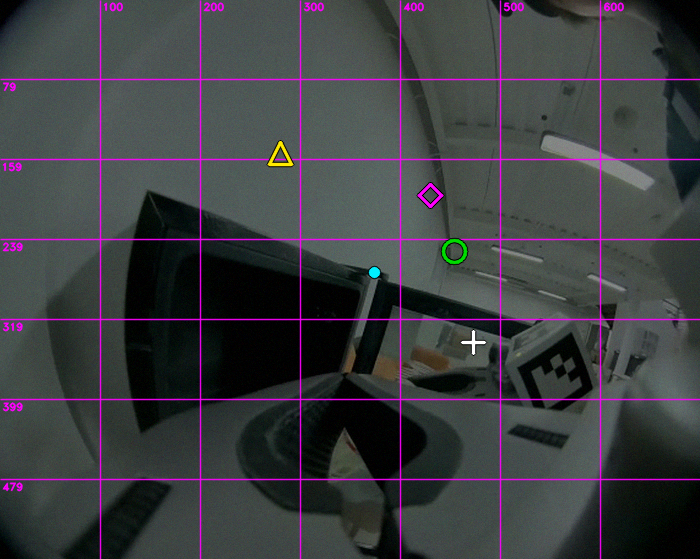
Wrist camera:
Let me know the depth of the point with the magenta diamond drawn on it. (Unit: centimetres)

220.0 cm

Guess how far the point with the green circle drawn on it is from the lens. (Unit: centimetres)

453.1 cm

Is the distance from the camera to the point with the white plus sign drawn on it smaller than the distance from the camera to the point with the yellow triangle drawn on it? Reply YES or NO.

YES

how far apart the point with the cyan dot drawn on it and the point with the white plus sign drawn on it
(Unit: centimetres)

26.1 cm

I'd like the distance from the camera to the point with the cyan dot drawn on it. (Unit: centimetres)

37.1 cm

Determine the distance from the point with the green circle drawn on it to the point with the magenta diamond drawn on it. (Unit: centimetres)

289.7 cm

